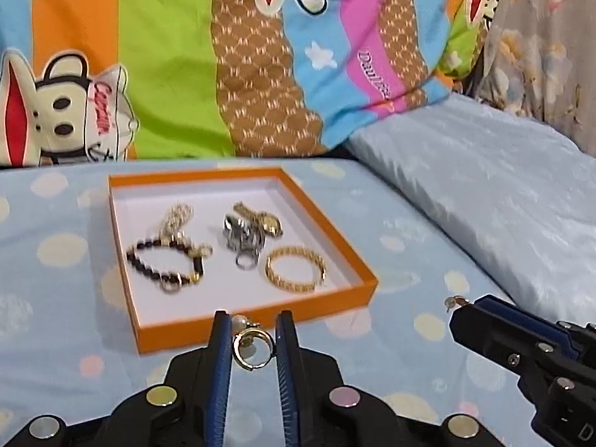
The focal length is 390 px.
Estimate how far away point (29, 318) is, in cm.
26.4
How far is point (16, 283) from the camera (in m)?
0.288
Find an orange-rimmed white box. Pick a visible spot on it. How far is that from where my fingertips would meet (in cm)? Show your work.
Where the fingertips would meet: pixel (250, 322), depth ≈ 13.1 cm
Orange-rimmed white box: pixel (145, 213), depth ≈ 39.8 cm
Ahead = object depth - fingertip depth = 39.8 - 13.1 = 26.7 cm
Right of the fingertips ≈ -11.1 cm
Down from the fingertips ≈ -4.2 cm
Straight-line distance = sqrt(ahead^2 + right^2 + down^2) = sqrt(26.7^2 + (-11.1)^2 + (-4.2)^2) = 29.2 cm
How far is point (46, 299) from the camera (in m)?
0.283
